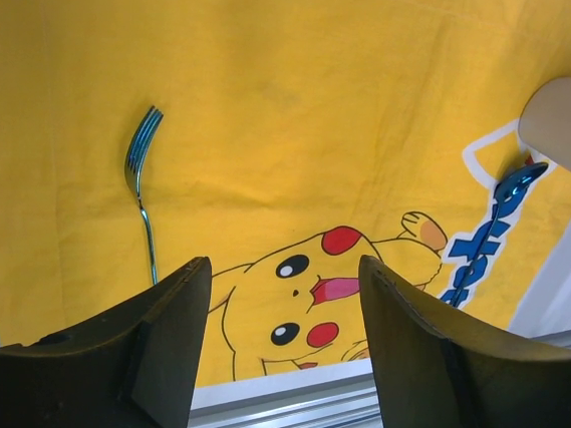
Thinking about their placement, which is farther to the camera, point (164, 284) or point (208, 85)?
point (208, 85)

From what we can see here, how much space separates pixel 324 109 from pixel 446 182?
14.4 centimetres

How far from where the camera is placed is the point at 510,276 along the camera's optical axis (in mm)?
462

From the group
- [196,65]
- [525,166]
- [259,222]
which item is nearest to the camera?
[196,65]

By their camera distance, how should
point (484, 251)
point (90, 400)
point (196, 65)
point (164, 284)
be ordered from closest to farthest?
point (90, 400) → point (164, 284) → point (196, 65) → point (484, 251)

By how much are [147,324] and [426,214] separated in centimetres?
31.3

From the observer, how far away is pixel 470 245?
15.80 inches

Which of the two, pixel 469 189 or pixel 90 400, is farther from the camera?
pixel 469 189

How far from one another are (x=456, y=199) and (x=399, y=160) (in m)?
0.09

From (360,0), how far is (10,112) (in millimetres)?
205

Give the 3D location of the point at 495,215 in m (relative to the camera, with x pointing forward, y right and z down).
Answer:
(0.388, 0.208, 0.001)

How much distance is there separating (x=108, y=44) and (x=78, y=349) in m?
0.18

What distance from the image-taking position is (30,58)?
0.19m

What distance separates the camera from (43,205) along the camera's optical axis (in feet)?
0.76

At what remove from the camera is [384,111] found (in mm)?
280

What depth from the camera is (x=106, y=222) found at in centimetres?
25.0

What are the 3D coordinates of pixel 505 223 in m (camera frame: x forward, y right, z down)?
(0.402, 0.226, 0.009)

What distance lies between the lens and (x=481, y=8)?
0.26m

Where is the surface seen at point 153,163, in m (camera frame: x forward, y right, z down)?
(0.242, -0.082, -0.031)

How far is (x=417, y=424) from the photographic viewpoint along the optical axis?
8.5 centimetres

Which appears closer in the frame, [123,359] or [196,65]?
[123,359]

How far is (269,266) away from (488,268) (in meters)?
0.27

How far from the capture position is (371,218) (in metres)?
0.33
